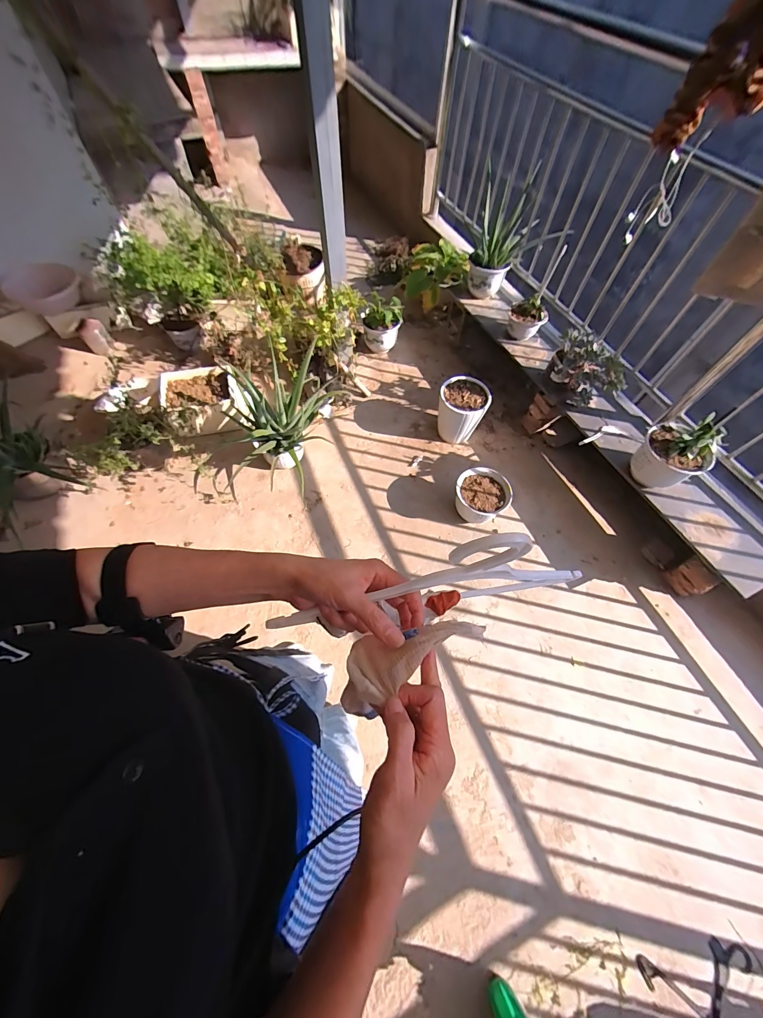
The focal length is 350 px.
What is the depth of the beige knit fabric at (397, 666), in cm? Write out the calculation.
Edges: (345, 711), (466, 622)
Real size ≈ 13.9 cm
Size in the image = √((466 - 345)² + (711 - 622)²) = 150 px
Depth = focal length · real size / size in the image = 350 · 13.9 / 150 = 32.4 cm
